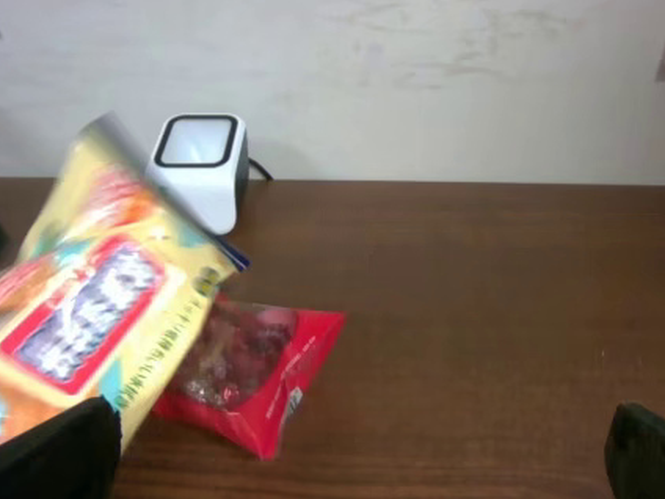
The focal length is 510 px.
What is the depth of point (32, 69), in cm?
56.7
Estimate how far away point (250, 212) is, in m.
0.549
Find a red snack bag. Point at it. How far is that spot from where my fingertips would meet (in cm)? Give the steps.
Where the fingertips would meet: at (359, 426), depth ≈ 9.5 cm
Red snack bag: at (251, 364), depth ≈ 29.6 cm
Forward = object depth - fingertip depth = 29.6 - 9.5 = 20.1 cm
Right of the fingertips ≈ -6.3 cm
Down from the fingertips ≈ 3.8 cm
Total distance = sqrt(forward^2 + right^2 + down^2) = sqrt(20.1^2 + (-6.3)^2 + 3.8^2) = 21.4 cm
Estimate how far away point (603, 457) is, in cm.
28.4
